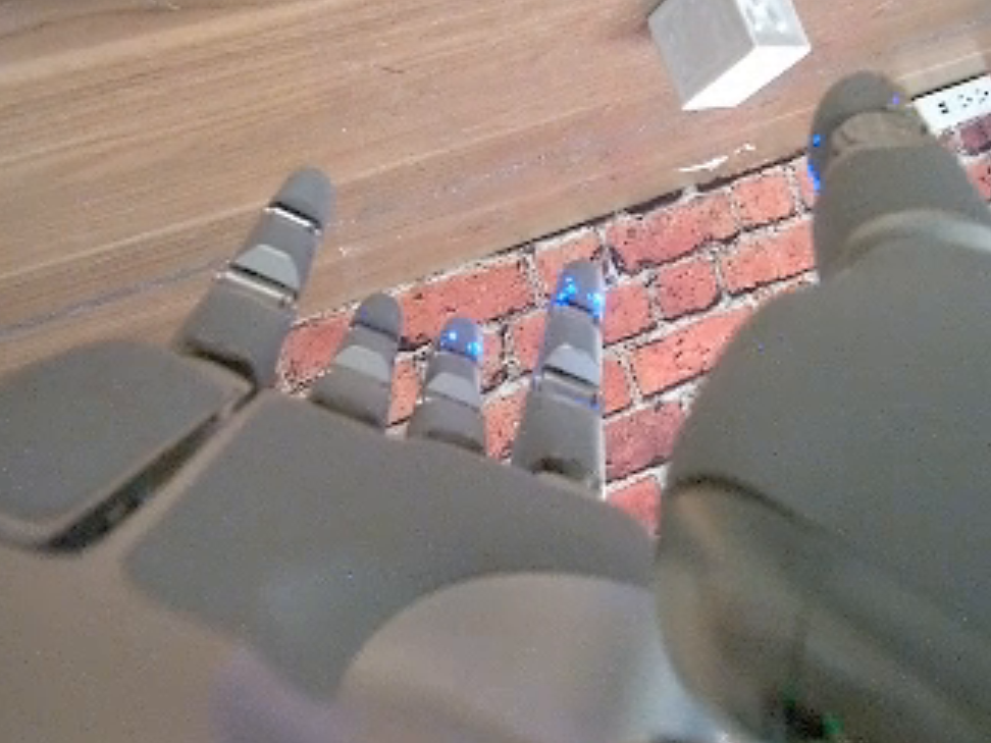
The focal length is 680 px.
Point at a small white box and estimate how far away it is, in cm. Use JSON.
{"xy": [729, 32], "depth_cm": 34.0}
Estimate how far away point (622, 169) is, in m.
0.66
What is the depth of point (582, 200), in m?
0.71
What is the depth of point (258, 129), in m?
0.33
